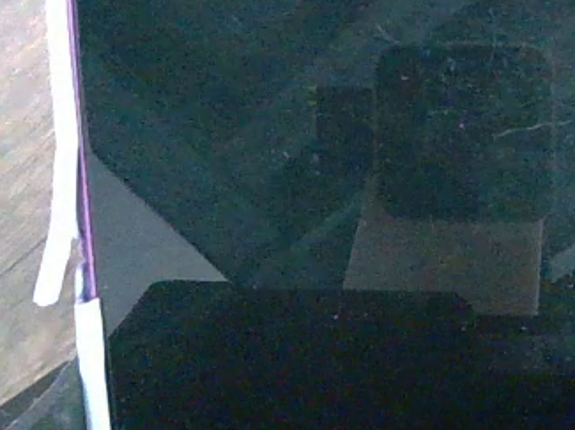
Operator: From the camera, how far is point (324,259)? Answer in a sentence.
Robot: Measured from the camera, point (324,259) is 0.088m away.
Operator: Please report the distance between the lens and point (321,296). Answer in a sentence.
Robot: Seen from the camera, point (321,296) lies at a depth of 0.088m.
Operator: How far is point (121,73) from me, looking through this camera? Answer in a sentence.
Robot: From the lens, point (121,73) is about 0.090m away.
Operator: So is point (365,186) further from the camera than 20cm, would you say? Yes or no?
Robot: no
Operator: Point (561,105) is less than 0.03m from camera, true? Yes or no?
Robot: no
